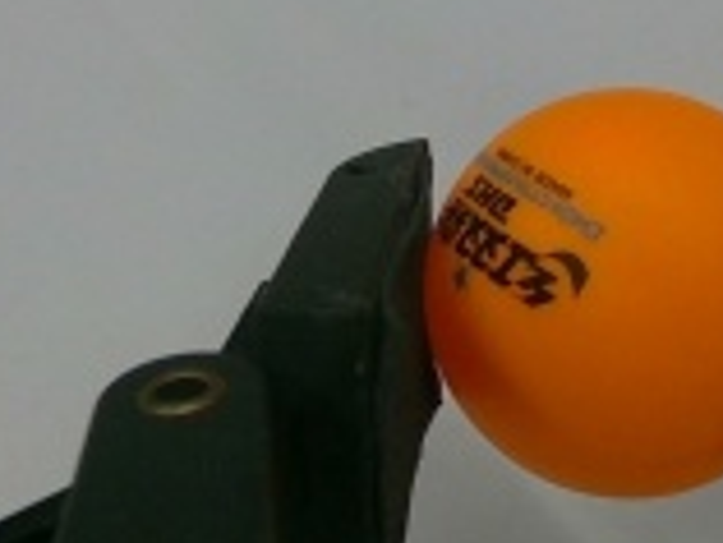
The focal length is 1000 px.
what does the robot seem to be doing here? it looks like it's picking up or handling a ping-pong ball.
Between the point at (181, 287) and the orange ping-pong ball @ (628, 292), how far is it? About 0.116 m.
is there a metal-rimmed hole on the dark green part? yes, there is
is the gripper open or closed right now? can't tell for sure, since only one finger is in view.
